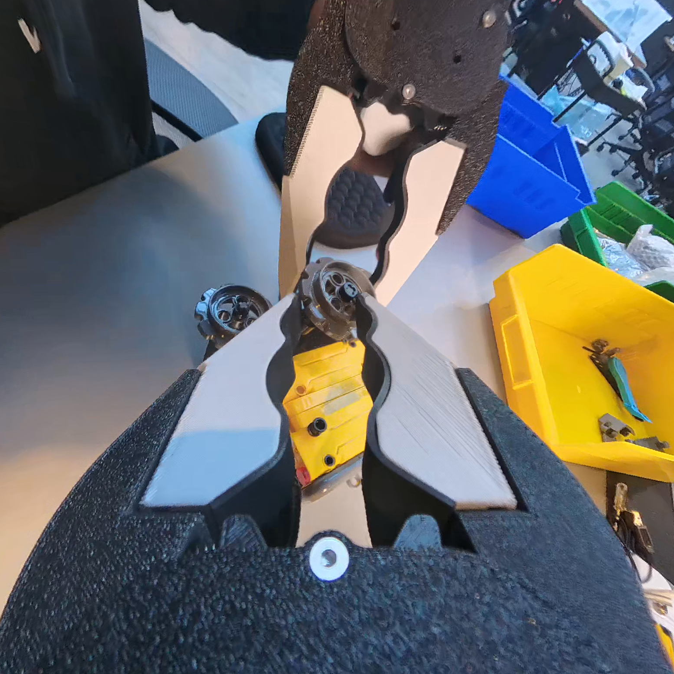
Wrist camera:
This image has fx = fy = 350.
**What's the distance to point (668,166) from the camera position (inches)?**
104.4 in.

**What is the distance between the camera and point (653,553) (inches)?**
15.3 in.

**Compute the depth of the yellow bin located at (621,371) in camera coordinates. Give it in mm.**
488 mm.

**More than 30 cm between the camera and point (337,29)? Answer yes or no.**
No.

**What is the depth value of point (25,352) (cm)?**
21.2 cm.

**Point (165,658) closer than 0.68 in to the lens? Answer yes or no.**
No.

